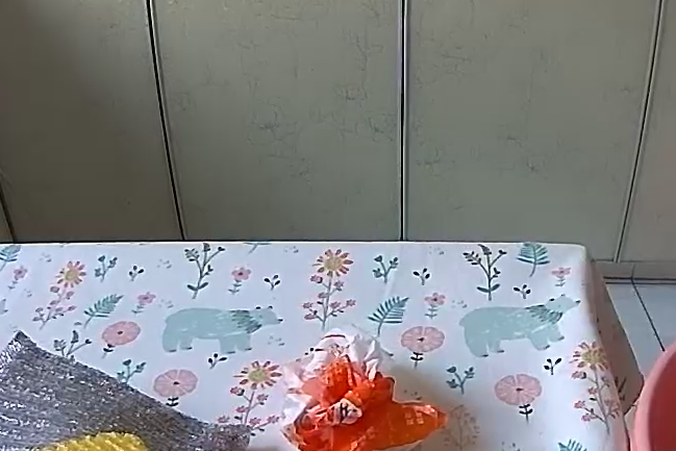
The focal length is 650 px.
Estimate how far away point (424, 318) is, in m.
0.360
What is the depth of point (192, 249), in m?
0.397
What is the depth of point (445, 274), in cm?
38.3
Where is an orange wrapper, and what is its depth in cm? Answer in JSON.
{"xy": [347, 411], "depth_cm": 25.9}
